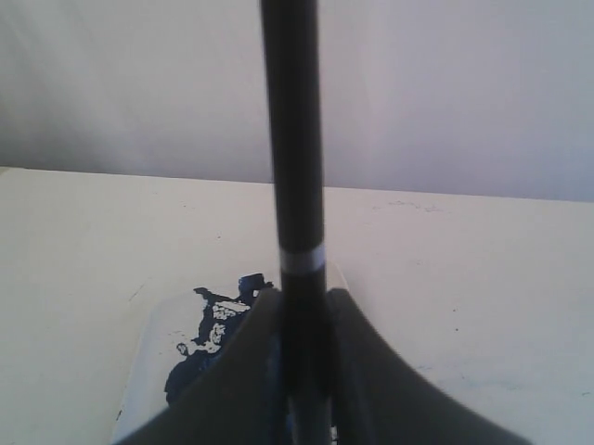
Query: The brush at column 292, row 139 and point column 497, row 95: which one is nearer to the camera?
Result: brush at column 292, row 139
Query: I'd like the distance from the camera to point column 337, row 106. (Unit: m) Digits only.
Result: 0.67
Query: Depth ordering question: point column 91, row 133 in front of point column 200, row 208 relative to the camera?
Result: No.
